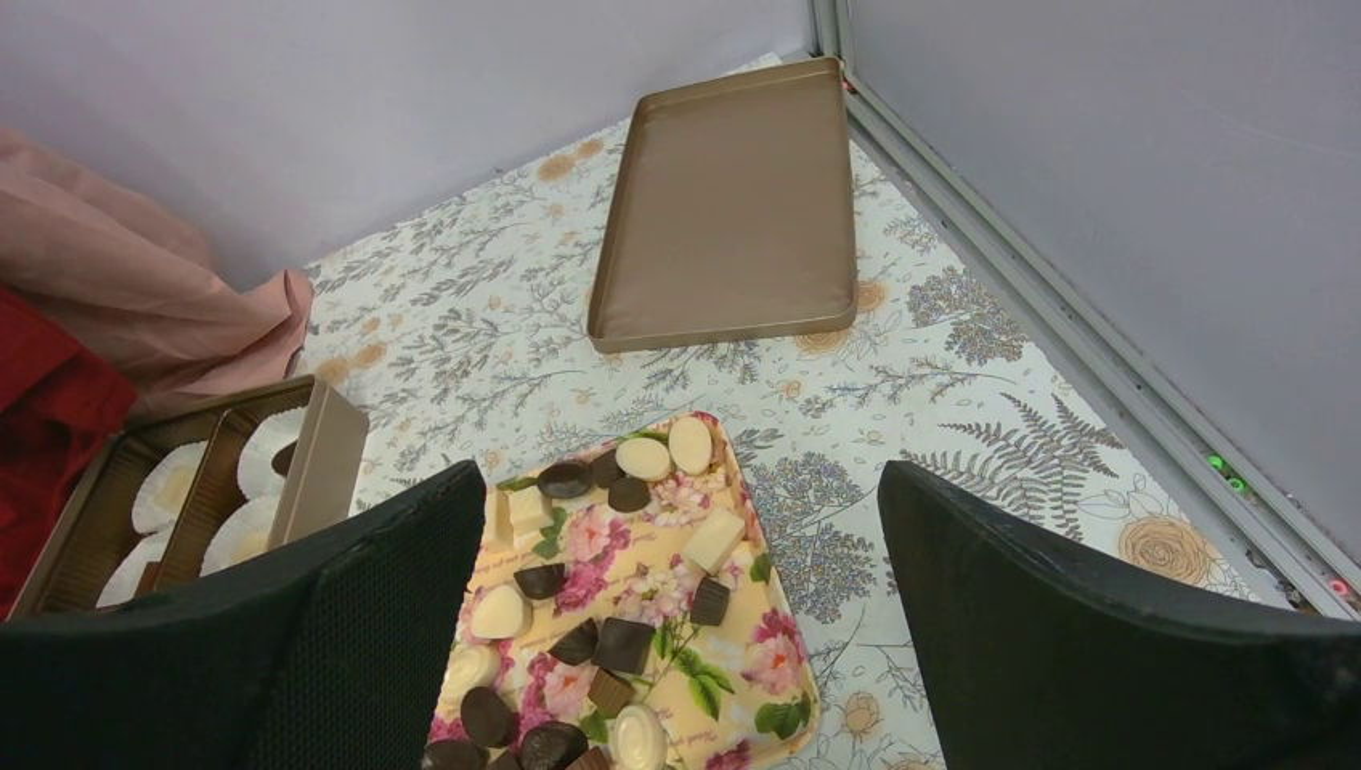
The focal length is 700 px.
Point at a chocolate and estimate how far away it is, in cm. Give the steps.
Position in the image: (626, 637)
Endpoints: (616, 671), (629, 621)
Size in the image = sqrt((629 - 616)^2 + (671 - 621)^2) = 52 px
Actual size: about 2.7 cm
Depth = focal length * actual size / size in the image = 700 * 2.7 / 52 = 36.3 cm
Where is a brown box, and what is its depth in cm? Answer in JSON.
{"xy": [92, 541], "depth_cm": 51.4}
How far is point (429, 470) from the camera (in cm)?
51.4
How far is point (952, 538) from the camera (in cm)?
11.0
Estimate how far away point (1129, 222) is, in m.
0.421
